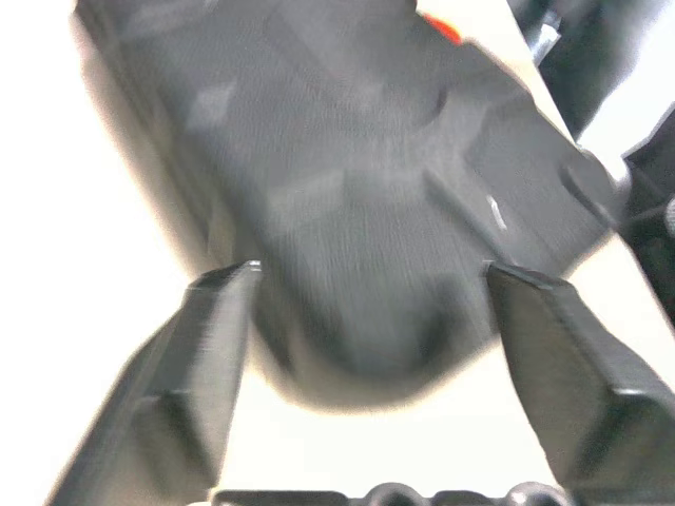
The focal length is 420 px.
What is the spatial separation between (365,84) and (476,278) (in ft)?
0.264

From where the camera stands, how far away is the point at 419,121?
0.155m

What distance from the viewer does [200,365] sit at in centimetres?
6.6

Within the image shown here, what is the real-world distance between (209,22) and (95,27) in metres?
0.057

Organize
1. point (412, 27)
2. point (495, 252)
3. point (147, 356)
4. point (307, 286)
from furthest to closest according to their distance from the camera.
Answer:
point (412, 27), point (495, 252), point (307, 286), point (147, 356)

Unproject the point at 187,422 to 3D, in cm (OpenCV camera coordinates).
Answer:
(-2.3, 2.6, 6.4)

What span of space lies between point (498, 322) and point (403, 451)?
0.051m

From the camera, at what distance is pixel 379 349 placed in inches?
4.21

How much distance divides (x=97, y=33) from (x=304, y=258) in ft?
0.458

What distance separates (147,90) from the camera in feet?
0.476

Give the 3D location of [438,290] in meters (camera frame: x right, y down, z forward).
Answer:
(0.028, 0.010, 0.113)

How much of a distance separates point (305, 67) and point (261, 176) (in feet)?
0.163

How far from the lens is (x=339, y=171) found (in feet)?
0.410

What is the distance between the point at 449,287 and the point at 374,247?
2.4cm

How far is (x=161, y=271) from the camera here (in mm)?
135

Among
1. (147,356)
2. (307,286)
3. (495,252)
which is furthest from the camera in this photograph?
(495,252)

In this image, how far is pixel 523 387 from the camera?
0.091 metres

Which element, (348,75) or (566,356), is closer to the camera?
(566,356)

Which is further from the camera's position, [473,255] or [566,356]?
[473,255]

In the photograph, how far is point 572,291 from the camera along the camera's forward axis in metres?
0.081

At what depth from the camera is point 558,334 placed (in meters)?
0.073

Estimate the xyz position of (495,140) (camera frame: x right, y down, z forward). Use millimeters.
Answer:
(62, -44, 163)
